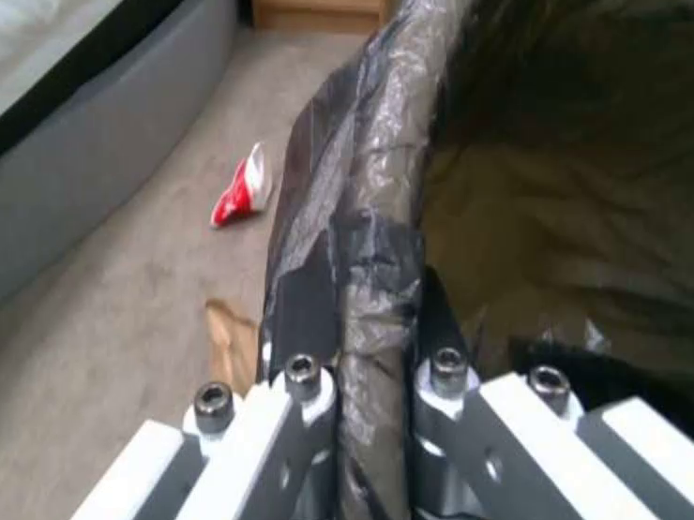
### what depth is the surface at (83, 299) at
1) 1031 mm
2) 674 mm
2) 674 mm

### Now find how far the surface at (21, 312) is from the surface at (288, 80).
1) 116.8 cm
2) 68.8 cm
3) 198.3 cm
2) 68.8 cm

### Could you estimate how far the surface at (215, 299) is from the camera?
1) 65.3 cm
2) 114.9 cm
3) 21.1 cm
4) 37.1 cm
1) 65.3 cm

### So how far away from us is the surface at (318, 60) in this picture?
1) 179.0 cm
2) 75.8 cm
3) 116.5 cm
3) 116.5 cm

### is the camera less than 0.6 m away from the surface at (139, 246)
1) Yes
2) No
2) No

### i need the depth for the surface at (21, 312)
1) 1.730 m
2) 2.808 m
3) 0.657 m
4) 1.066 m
3) 0.657 m

